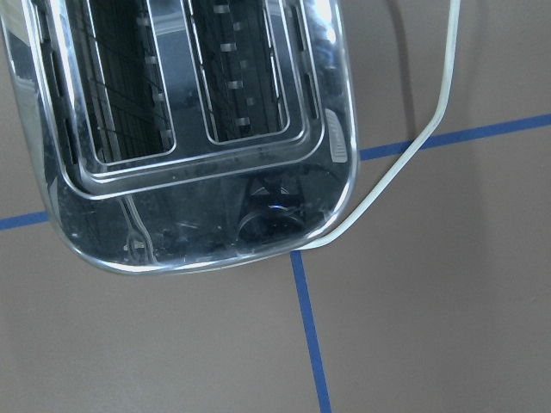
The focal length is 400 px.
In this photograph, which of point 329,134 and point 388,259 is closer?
point 329,134

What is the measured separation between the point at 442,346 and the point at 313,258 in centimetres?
14.7

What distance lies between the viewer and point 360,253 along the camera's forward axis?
368 mm

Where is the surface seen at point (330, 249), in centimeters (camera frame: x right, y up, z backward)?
(5.0, -3.8, -36.8)

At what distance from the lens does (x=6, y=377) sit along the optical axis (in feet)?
1.236

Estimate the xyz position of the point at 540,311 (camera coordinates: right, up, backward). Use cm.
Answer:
(24.7, -9.6, -37.1)

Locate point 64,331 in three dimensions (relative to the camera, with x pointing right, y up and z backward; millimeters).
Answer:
(-198, -116, -374)

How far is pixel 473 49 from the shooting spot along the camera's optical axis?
35.8 centimetres

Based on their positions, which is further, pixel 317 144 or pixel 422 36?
pixel 422 36

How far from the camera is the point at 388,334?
37.2 centimetres

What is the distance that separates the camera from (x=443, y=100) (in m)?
0.360

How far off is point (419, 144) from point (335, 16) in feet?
0.668

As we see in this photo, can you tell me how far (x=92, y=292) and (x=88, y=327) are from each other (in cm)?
3.4

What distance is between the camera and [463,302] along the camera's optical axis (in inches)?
14.58

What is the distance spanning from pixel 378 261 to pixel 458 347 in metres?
0.111

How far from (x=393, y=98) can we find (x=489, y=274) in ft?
0.608

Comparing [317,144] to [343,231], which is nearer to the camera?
[317,144]

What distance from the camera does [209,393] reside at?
0.376 m

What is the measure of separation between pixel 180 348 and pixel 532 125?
38.3 centimetres

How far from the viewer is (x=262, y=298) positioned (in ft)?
1.217

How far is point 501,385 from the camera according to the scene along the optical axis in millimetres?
374
